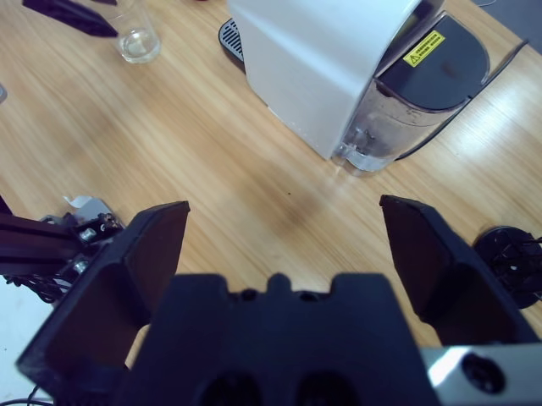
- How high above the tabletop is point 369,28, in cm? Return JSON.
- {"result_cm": 19.3}
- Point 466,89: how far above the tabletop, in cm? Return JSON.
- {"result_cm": 16.8}
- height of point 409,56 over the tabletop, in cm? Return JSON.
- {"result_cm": 16.8}
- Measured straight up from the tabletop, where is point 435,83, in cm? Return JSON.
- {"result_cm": 16.8}
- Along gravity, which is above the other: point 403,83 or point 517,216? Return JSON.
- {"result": "point 403,83"}
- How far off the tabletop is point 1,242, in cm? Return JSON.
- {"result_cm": 13.8}
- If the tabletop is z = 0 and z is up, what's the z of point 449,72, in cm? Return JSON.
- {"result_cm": 16.8}
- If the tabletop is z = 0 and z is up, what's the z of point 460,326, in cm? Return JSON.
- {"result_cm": 26.7}
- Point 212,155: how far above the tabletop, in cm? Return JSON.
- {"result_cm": 0.0}
